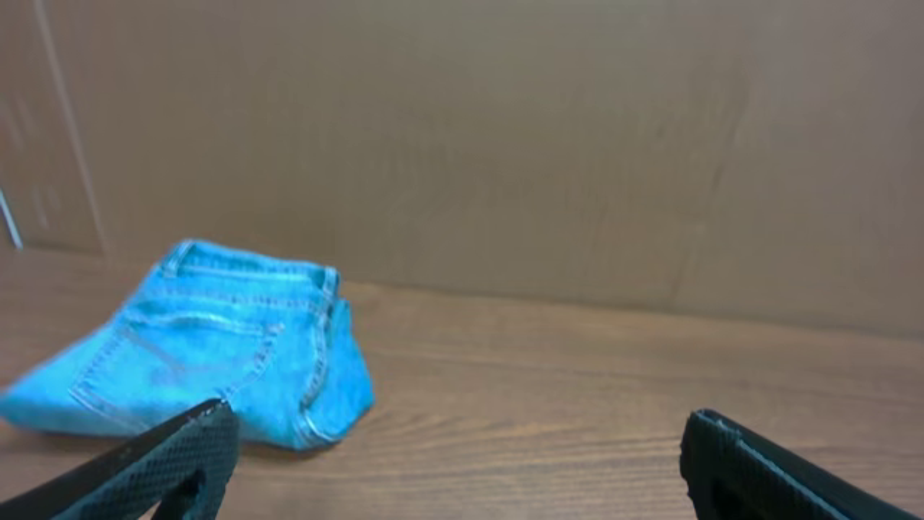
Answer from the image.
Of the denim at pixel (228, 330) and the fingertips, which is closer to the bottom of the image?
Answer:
the fingertips
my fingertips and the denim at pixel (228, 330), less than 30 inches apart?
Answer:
yes
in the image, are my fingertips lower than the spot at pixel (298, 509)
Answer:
no
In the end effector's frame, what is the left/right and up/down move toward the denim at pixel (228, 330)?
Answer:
left: 8.7 inches / down: 7.0 inches
